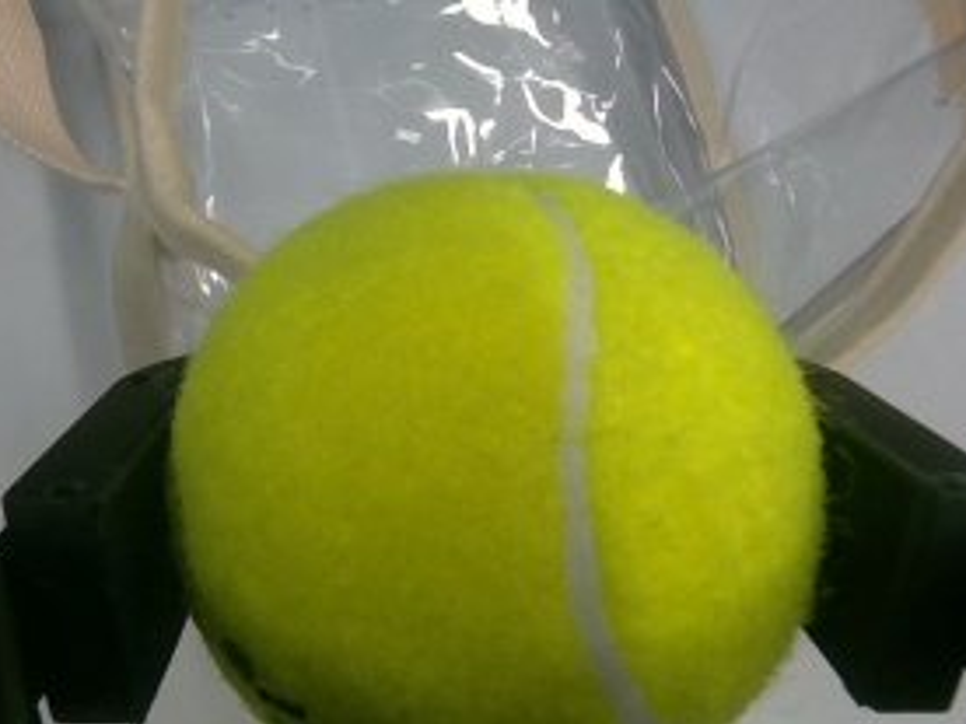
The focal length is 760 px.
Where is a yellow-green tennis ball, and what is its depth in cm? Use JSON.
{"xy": [498, 473], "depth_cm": 6.2}
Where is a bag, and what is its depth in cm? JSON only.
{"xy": [820, 127], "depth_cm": 33.2}
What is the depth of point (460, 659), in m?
0.06
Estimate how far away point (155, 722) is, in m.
0.30
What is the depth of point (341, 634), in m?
0.06
